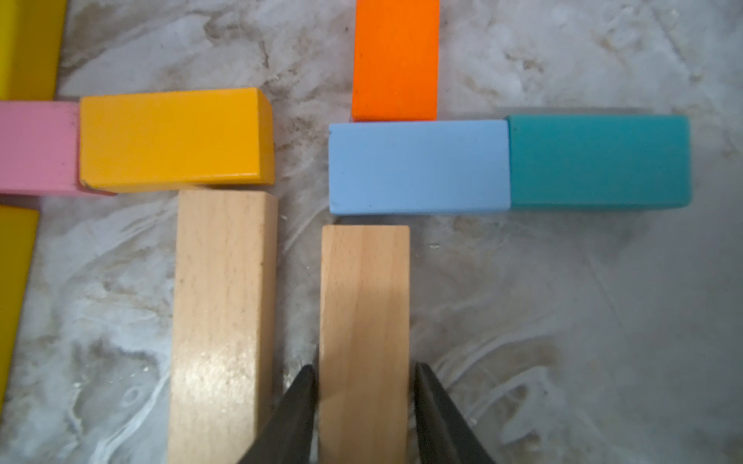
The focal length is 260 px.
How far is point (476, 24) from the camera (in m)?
0.103
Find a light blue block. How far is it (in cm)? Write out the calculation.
Location: (427, 166)
Opposite edges: (328, 169), (509, 166)
Apparent size = √((509 - 328)² + (169 - 166)²) = 181 px
Real size ≈ 5.9 cm
Distance = focal length · real size / apparent size = 260 · 5.9 / 181 = 8.5 cm
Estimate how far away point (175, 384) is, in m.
0.085
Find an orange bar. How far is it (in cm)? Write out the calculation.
Location: (396, 57)
Opposite edges: (354, 59), (437, 61)
Apparent size = √((437 - 354)² + (61 - 59)²) = 83 px
Real size ≈ 2.8 cm
Distance = focal length · real size / apparent size = 260 · 2.8 / 83 = 8.8 cm
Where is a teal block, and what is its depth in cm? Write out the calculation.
Location: (584, 160)
Opposite edges: (599, 115), (599, 208)
Apparent size = 208 - 115 = 93 px
Real size ≈ 2.9 cm
Distance = focal length · real size / apparent size = 260 · 2.9 / 93 = 8.1 cm
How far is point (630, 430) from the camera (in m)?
0.097
